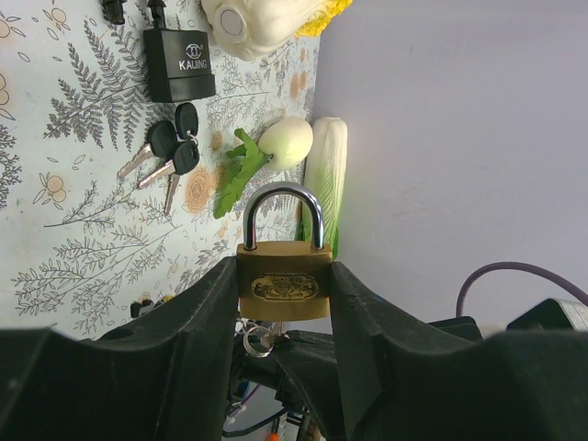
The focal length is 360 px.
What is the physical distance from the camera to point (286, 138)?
1.459 ft

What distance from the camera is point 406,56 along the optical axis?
2.025ft

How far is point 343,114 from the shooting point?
67.8cm

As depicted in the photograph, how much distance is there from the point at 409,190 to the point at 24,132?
2.030 ft

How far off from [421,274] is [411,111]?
316 millimetres

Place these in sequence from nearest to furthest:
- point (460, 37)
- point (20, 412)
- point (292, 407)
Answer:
point (20, 412) < point (292, 407) < point (460, 37)

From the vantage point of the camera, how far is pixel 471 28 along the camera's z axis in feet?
1.888

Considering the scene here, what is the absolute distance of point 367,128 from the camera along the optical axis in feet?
2.204

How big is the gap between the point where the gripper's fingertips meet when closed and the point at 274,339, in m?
0.046

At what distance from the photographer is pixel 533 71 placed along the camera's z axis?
1.855 ft

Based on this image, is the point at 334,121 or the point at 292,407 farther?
the point at 334,121

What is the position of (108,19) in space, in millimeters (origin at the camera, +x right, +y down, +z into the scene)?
(-110, -126, 219)

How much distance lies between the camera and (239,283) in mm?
113

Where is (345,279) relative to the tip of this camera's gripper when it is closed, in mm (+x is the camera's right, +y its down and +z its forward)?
(20, 0, -33)

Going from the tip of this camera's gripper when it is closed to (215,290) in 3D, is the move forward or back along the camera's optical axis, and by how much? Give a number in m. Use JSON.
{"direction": "back", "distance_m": 0.044}

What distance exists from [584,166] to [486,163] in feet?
0.465

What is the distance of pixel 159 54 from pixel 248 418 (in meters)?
0.628

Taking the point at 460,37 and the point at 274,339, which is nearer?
the point at 274,339

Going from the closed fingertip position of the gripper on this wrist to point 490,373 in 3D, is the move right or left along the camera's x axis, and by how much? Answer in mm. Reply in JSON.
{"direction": "right", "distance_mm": 20}

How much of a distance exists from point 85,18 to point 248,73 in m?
0.216

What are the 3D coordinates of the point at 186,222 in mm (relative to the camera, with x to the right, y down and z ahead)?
(-96, -1, 344)

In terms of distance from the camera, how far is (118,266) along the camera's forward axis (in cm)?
26.9

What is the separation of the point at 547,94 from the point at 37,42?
67.5 cm

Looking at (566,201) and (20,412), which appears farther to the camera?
(566,201)

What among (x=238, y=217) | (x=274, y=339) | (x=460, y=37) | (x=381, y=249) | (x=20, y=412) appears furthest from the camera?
(x=381, y=249)

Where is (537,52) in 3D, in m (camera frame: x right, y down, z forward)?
(0.393, -0.267, 0.557)

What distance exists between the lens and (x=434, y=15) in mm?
588
